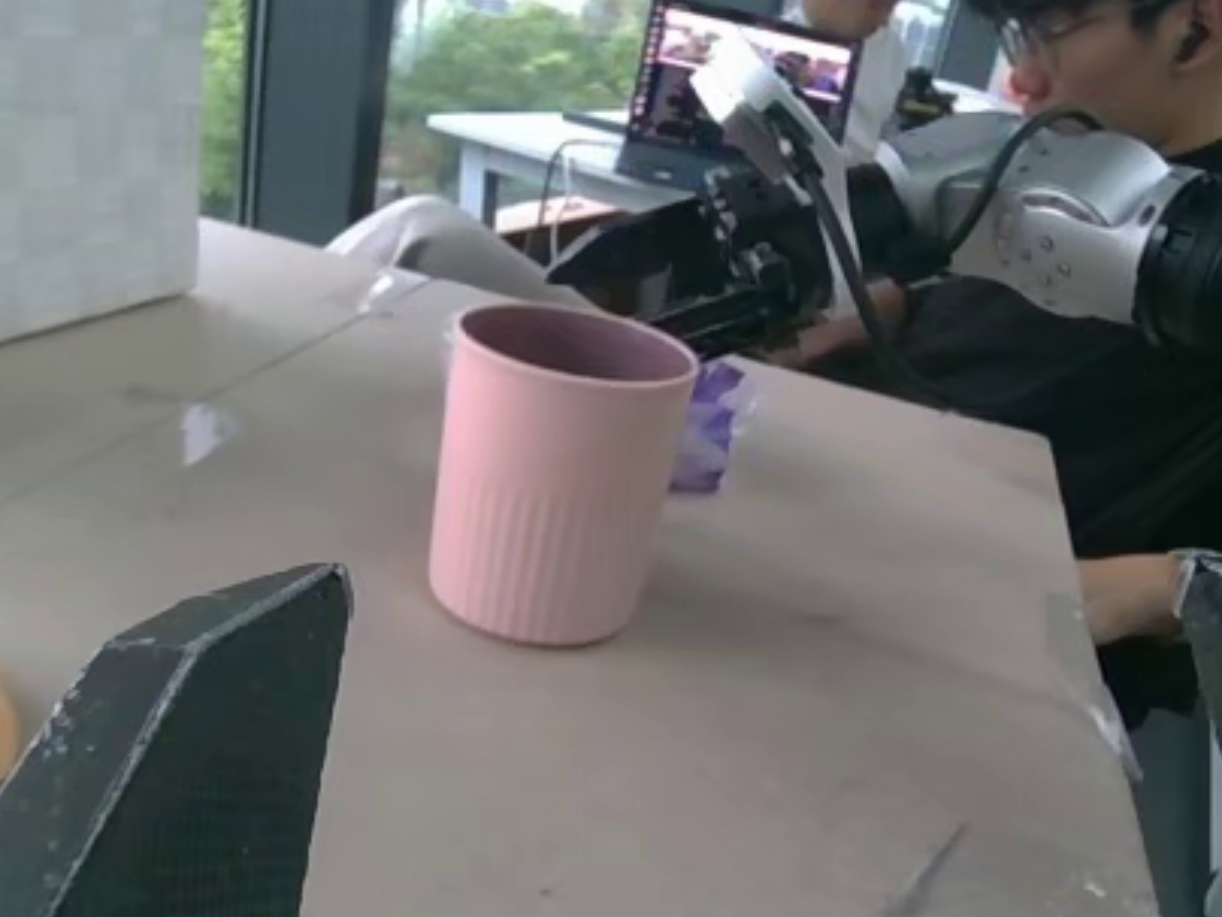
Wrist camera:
> If this camera image were flipped horizontally twice, which side of the mug at (561, 470) would the person at (1141, 13) be on: left or right?
Right.
> Which way should a wrist camera swing, left or right, to re-center its view from the person at (1141, 13) to the mug at (561, 470)?
Left.
> Is it true that the mug at (561, 470) is closer to the camera than the person at (1141, 13)?
Yes.
> After applying np.flipud to the image, which would appear lower, the person at (1141, 13) or the mug at (561, 470)?
The person.
> If a banner gradually covered the image from the top down, which of the mug at (561, 470) or the person at (1141, 13) would be hidden first?
The person.
